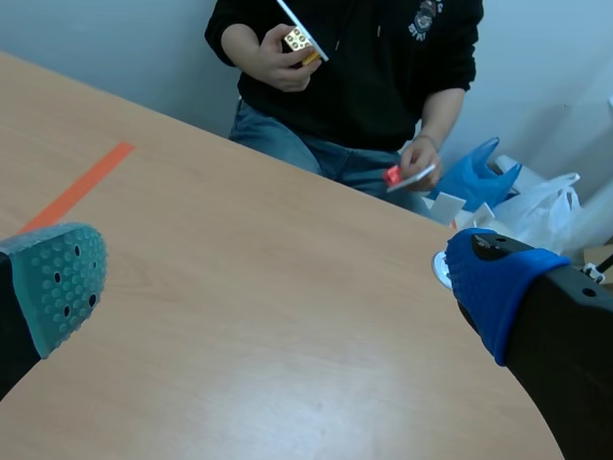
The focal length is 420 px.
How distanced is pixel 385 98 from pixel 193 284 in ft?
2.029

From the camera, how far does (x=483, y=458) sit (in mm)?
387

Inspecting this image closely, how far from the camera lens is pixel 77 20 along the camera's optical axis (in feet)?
3.014

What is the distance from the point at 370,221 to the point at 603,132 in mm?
2112

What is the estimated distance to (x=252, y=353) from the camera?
39.7cm

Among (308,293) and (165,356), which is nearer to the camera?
(165,356)

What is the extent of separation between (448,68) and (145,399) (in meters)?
0.839

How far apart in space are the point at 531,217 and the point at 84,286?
1.835 meters

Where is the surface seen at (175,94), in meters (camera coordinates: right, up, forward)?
(-0.334, 0.348, 1.080)

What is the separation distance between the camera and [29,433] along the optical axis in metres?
0.303

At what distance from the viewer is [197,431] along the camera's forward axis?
336mm

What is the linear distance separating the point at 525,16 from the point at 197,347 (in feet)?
5.786

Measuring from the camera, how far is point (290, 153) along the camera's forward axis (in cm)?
88.7

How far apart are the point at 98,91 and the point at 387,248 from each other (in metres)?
0.477

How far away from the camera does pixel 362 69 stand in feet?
2.725

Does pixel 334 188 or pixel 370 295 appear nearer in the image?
pixel 370 295

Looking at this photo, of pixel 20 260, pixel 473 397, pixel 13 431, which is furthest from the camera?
pixel 473 397

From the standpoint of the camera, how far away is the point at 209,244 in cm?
47.6

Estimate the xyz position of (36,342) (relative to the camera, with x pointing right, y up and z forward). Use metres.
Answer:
(-0.061, -0.025, 0.095)

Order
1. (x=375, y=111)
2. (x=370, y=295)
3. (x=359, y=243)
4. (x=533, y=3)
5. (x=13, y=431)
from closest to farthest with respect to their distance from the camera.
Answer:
(x=13, y=431) < (x=370, y=295) < (x=359, y=243) < (x=375, y=111) < (x=533, y=3)

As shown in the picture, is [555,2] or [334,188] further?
[555,2]

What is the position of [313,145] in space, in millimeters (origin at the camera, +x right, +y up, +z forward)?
(15, 182, 912)

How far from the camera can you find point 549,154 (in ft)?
7.172
